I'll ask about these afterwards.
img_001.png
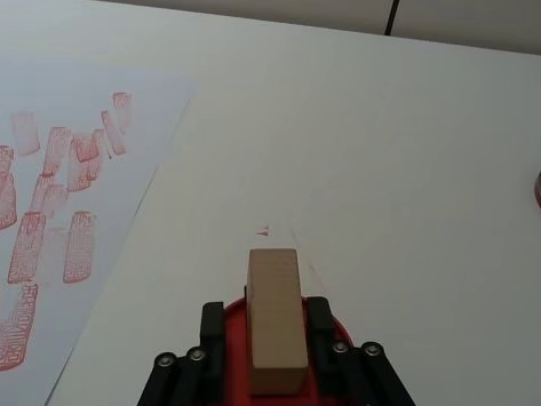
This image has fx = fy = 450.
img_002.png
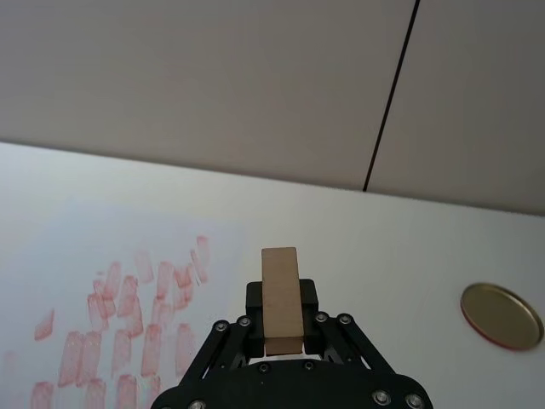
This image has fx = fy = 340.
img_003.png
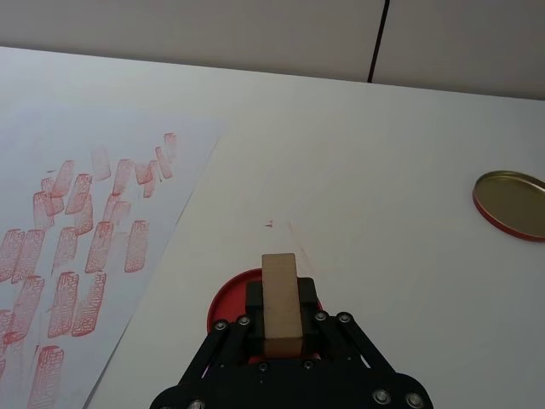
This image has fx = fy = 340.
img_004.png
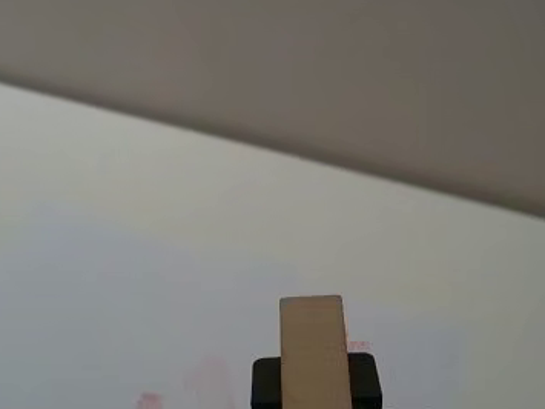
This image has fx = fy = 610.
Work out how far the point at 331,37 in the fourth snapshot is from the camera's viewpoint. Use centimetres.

31.6 centimeters

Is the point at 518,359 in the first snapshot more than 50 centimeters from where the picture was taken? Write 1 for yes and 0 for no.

0

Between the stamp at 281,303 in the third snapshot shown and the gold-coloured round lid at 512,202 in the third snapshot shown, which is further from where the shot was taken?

the gold-coloured round lid

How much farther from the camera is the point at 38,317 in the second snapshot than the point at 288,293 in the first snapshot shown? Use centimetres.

11.1 centimeters

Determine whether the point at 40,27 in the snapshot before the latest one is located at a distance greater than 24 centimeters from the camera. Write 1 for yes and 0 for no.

1

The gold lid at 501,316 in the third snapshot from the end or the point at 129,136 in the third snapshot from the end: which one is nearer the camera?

the gold lid at 501,316 in the third snapshot from the end

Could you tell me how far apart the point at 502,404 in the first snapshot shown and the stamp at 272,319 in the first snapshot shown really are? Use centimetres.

11.0 centimeters

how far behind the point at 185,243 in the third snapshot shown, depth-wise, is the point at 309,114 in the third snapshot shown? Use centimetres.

9.0 centimeters

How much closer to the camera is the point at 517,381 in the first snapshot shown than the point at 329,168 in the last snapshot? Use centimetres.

15.4 centimeters

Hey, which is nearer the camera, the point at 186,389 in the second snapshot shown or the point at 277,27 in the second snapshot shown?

the point at 186,389 in the second snapshot shown

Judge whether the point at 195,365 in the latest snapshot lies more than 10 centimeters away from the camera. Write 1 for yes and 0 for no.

1

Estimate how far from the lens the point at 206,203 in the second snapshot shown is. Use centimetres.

39.3 centimeters

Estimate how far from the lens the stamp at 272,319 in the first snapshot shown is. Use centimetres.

16.1 centimeters

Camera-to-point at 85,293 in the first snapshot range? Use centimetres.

20.7 centimeters

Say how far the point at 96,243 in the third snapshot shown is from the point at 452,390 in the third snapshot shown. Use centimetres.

23.9 centimeters

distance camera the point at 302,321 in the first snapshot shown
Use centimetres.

16.2 centimeters

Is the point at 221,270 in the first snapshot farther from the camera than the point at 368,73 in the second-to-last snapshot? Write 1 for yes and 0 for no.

0

